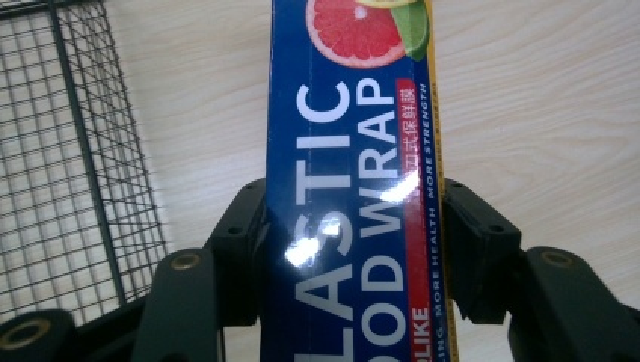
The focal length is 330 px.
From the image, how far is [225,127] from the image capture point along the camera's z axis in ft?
0.811

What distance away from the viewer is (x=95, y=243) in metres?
0.229

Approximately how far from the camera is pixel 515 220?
257 millimetres

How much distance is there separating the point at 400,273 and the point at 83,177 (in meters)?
0.245

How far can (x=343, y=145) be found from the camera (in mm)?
88

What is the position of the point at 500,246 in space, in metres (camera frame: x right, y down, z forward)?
(0.039, 0.014, 0.070)

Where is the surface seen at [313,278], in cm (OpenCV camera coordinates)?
(-0.1, 2.4, 8.1)

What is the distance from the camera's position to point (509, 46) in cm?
27.4

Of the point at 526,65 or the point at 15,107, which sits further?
the point at 526,65

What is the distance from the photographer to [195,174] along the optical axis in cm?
24.1

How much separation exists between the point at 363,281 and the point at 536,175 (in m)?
0.249

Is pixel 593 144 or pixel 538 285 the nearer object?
pixel 538 285

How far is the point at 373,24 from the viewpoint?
0.095 m

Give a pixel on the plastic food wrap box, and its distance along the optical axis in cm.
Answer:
(355, 187), 8.5 cm

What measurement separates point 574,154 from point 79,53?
0.398m

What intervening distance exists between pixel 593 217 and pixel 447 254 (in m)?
0.261

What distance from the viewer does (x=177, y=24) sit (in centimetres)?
25.1

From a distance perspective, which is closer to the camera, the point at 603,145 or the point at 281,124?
the point at 281,124

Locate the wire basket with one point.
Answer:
[68,151]
